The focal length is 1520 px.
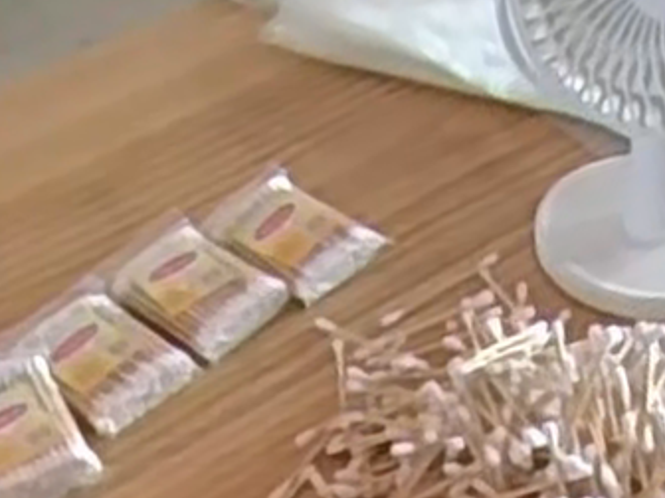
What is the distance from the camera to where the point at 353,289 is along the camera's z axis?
2.501 ft

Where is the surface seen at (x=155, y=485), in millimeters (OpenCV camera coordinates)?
(-79, 106, 681)

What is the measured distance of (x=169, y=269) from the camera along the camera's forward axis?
0.765m

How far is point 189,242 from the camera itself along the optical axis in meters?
0.782

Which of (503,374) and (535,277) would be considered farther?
(535,277)

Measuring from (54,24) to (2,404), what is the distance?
1308mm

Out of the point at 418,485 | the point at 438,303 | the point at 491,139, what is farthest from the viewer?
the point at 491,139

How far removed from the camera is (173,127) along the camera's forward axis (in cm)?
88.1

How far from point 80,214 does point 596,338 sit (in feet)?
1.077

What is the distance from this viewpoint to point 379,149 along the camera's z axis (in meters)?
0.847

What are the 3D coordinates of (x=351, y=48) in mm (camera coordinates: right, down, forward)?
(11, -121, 920)

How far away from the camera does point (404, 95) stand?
887mm

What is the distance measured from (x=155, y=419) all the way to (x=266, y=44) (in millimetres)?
310

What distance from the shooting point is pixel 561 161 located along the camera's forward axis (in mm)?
825

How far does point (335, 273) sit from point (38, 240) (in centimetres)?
17.2

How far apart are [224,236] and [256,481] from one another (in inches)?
6.19

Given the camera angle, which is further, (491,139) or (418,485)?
(491,139)

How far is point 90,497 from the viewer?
2.230 feet

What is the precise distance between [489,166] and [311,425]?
20.4cm

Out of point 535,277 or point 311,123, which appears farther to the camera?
point 311,123

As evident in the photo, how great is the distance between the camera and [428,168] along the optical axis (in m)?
0.828

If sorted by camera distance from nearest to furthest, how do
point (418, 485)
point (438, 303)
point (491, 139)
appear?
point (418, 485) → point (438, 303) → point (491, 139)

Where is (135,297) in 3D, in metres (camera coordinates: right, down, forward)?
(-0.097, 0.024, 0.751)
